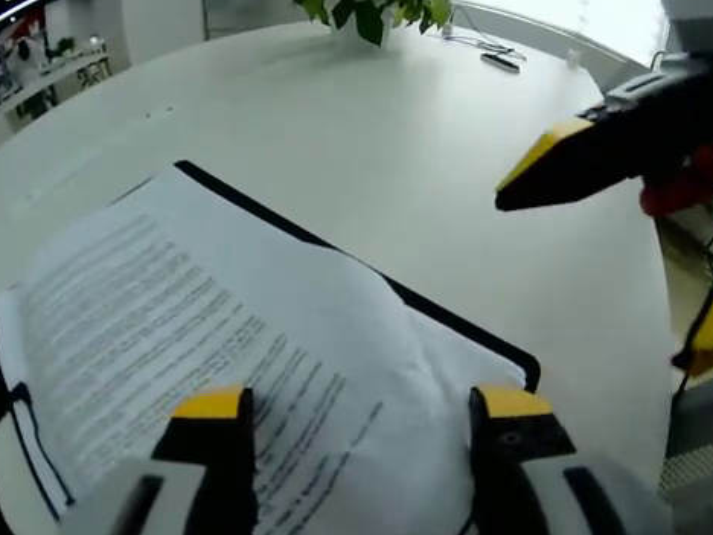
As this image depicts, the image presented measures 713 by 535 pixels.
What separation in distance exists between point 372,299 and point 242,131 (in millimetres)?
241

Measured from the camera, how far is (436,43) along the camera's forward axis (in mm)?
730

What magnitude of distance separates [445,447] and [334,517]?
0.163 ft

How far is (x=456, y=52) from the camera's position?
0.659 metres

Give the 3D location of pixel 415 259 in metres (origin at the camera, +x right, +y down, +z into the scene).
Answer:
(0.035, -0.004, 0.189)

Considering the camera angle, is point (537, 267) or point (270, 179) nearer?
point (537, 267)

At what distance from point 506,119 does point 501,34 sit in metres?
1.851

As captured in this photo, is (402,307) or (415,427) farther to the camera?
(402,307)

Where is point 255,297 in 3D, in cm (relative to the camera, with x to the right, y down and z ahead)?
(-5.1, 1.6, 15.5)

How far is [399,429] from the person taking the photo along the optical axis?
11.3 cm

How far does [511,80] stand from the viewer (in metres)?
0.527

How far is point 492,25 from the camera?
1.471 m

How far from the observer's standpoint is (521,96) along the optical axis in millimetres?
447

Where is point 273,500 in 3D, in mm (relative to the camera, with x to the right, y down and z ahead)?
(-31, 88, 94)

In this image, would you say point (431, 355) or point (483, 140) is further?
point (483, 140)

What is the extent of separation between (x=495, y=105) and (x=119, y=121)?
0.557 m

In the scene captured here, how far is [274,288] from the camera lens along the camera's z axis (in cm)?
15.9

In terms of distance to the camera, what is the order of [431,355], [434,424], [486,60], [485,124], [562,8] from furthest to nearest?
1. [562,8]
2. [486,60]
3. [485,124]
4. [431,355]
5. [434,424]

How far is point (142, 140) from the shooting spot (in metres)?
0.290

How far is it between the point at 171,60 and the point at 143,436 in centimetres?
88.5

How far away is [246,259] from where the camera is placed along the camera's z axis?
0.564 feet

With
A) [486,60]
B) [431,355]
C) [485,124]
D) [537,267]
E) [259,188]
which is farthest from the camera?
[486,60]

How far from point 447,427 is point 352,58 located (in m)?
0.613
